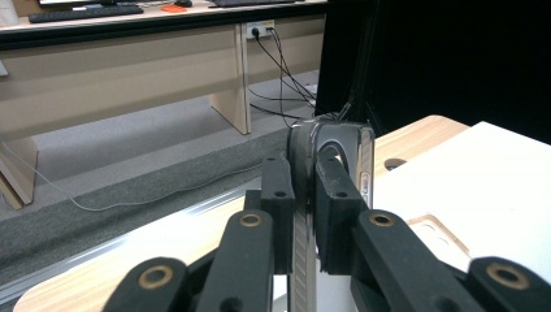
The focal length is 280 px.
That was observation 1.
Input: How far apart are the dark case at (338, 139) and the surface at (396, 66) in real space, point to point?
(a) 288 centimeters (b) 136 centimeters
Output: (b) 136 centimeters
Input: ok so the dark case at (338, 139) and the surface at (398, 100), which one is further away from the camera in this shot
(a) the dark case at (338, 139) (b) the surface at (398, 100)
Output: (b) the surface at (398, 100)
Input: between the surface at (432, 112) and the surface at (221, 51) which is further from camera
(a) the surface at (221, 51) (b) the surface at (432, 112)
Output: (a) the surface at (221, 51)
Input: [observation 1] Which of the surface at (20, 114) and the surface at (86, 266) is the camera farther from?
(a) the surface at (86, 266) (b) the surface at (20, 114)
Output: (b) the surface at (20, 114)
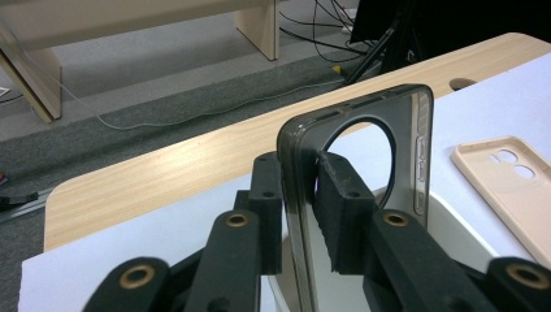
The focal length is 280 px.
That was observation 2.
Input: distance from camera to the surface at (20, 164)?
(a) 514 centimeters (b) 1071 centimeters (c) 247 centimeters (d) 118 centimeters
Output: (d) 118 centimeters
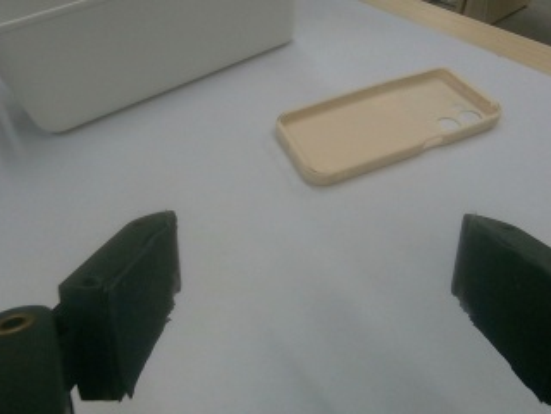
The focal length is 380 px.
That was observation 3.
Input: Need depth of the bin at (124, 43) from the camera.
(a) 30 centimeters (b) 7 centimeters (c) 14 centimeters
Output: (a) 30 centimeters
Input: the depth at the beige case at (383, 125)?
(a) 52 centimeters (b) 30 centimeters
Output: (b) 30 centimeters
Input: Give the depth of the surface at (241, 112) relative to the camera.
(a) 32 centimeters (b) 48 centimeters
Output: (a) 32 centimeters
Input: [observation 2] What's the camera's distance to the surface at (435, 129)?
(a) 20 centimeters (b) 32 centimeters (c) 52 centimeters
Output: (b) 32 centimeters
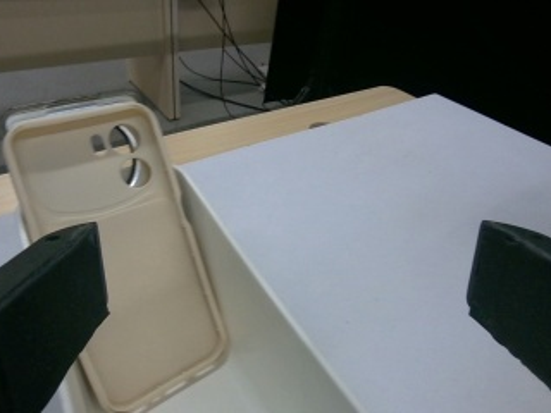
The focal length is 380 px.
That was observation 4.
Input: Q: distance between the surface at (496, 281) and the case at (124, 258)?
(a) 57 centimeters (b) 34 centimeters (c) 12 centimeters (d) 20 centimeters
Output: (d) 20 centimeters
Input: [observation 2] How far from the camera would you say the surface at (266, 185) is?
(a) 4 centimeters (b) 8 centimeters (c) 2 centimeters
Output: (b) 8 centimeters
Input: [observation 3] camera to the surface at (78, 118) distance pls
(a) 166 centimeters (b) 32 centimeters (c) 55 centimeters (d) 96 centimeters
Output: (b) 32 centimeters
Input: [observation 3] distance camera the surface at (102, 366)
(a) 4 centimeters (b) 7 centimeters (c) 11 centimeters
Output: (b) 7 centimeters
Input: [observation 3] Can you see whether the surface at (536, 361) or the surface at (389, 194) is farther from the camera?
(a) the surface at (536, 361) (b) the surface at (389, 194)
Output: (b) the surface at (389, 194)
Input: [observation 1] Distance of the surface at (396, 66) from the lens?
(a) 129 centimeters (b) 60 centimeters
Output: (a) 129 centimeters
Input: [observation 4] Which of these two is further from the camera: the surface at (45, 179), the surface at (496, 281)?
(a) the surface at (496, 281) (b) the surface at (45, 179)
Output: (b) the surface at (45, 179)
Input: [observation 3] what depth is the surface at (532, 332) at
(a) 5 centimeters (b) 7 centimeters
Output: (b) 7 centimeters
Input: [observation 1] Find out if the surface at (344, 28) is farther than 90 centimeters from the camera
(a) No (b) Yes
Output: (b) Yes
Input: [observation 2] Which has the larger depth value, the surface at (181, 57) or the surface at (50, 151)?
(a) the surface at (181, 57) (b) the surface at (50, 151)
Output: (a) the surface at (181, 57)
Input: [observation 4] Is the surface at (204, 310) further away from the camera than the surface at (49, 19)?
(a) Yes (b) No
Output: (b) No
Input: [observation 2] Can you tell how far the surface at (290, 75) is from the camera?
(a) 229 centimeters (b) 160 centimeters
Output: (b) 160 centimeters
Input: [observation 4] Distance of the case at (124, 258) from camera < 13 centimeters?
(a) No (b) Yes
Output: (a) No
